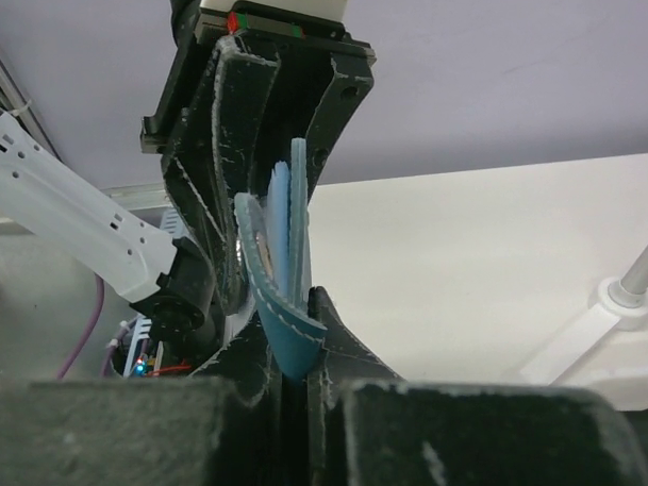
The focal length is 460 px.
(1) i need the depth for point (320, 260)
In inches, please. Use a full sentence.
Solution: Point (320, 260) lies at roughly 24.9 in from the camera.
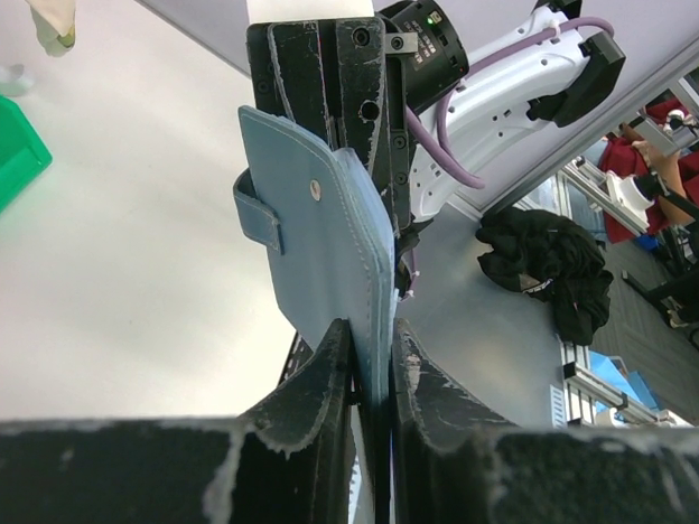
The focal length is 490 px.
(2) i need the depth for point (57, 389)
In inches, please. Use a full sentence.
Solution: Point (57, 389) lies at roughly 17.6 in from the camera.
